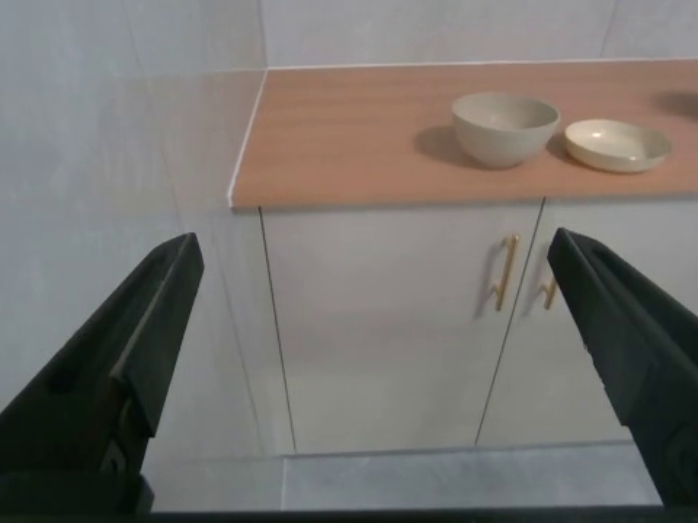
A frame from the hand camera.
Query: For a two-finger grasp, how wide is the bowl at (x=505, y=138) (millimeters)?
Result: 122 mm
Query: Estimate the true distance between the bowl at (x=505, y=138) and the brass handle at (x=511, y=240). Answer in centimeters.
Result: 14.6 cm
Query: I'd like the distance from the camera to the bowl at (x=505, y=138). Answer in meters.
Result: 0.597 m
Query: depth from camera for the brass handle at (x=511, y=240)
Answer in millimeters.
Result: 666 mm
